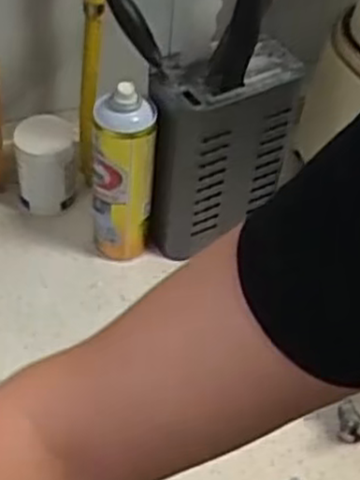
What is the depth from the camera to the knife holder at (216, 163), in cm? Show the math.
Edges: (177, 55), (177, 260)
Physical size parallel to the image plane ≈ 21.8 cm
Apparent size = 260 - 55 = 205 px
Focal length ≈ 750 px
Distance = focal length × physical size / apparent size = 750 × 21.8 / 205 = 79.8 cm
